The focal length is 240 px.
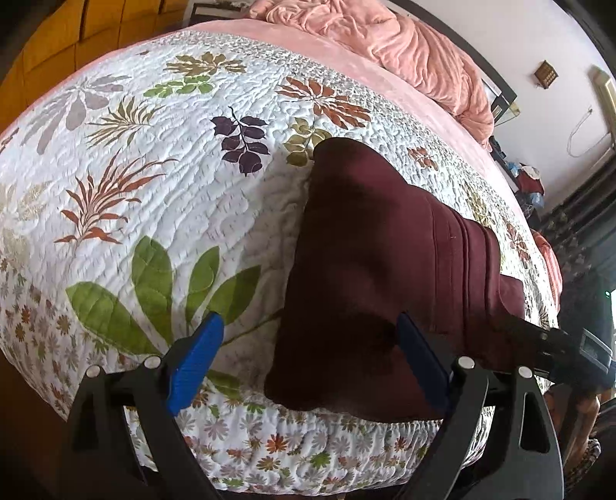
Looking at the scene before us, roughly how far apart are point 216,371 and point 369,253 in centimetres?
12.1

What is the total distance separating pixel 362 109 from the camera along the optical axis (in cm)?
40.8

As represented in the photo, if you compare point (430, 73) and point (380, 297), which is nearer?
point (380, 297)

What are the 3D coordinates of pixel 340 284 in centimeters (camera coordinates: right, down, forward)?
(1.7, 1.7, 13.0)

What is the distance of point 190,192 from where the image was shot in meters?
0.18

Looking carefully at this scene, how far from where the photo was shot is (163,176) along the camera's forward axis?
173 mm

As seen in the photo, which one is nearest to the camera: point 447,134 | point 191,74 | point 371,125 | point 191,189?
point 191,189

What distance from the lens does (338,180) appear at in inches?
6.61

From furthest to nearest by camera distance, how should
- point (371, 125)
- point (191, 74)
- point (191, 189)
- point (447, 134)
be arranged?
point (447, 134) > point (371, 125) > point (191, 74) > point (191, 189)

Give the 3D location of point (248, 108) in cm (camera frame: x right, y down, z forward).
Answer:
(-8.0, -19.1, 26.1)

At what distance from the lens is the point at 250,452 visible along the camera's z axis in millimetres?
108

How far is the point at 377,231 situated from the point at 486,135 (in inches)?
65.39

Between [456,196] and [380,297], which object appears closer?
[380,297]

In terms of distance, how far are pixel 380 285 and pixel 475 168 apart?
2.734ft

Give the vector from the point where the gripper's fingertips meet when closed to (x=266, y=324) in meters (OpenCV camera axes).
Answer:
(-0.029, 0.014, 0.028)

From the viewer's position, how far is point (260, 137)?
0.790 feet

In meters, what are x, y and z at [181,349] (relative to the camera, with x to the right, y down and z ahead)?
(-0.051, 0.038, 0.079)

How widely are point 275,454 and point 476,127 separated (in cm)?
177.3

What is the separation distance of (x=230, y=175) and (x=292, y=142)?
0.319 feet

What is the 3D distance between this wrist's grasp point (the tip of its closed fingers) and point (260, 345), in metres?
0.05

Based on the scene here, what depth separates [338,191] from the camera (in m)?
0.17

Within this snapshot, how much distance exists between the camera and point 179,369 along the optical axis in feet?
0.22

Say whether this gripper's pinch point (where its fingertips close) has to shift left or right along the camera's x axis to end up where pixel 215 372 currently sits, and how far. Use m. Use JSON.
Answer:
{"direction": "left", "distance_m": 0.059}

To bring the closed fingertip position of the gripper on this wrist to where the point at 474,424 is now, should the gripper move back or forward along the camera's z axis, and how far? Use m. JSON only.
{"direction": "back", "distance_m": 0.090}

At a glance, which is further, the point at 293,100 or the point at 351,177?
the point at 293,100

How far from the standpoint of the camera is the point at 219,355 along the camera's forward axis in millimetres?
135

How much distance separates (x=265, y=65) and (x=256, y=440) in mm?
547
